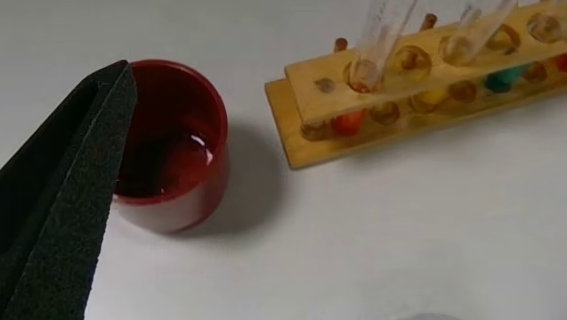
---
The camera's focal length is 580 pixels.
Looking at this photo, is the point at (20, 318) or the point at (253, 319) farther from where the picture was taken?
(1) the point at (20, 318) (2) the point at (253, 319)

(2)

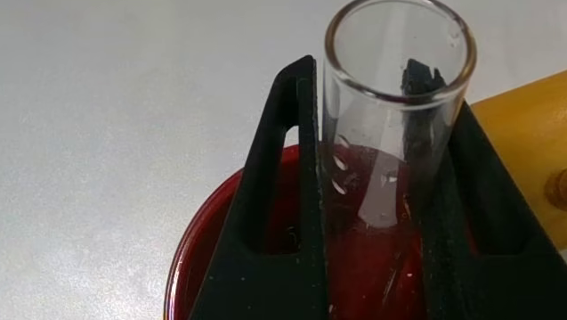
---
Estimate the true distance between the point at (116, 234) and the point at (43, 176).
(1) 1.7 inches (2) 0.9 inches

(1)

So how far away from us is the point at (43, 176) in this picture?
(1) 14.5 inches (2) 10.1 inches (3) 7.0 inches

(2)

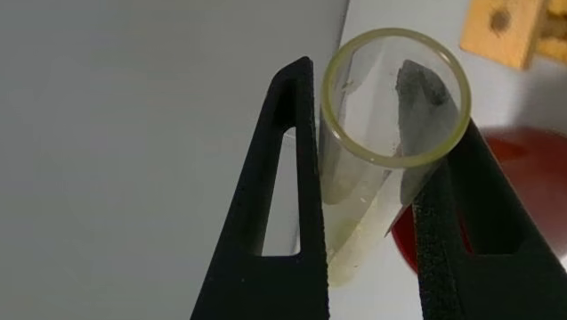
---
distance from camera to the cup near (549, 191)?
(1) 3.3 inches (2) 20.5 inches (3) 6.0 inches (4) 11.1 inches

(4)

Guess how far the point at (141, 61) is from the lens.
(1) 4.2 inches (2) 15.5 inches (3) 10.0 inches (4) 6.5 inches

(2)

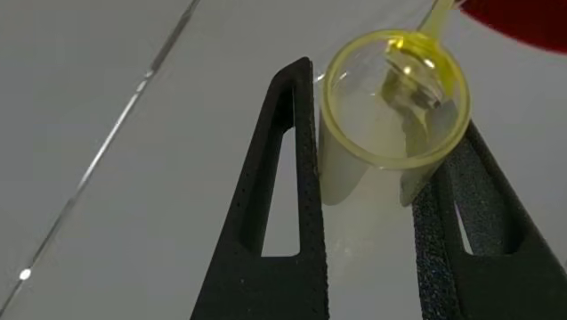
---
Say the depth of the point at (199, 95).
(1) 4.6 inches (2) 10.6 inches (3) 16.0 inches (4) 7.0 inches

(3)

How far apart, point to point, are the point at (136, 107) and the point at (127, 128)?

0.6 inches

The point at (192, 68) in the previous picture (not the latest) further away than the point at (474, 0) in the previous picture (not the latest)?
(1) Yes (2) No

(1)

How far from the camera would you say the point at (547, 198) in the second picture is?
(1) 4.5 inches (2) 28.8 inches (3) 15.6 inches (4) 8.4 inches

(4)

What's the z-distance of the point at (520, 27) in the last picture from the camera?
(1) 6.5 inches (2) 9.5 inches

(2)

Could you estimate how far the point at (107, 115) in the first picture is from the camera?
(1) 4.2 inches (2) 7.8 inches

(1)

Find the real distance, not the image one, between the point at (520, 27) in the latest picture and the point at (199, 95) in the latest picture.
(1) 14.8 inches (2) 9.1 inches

(2)

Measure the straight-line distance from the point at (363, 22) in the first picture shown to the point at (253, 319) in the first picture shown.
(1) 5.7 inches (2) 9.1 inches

(2)

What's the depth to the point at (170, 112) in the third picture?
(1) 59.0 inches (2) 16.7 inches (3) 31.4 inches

(2)

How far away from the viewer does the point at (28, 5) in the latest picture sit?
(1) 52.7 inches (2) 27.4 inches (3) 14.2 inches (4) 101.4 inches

(3)

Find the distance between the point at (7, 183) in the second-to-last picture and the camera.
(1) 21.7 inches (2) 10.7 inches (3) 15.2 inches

(3)

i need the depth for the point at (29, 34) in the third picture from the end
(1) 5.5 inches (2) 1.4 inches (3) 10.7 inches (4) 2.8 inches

(3)

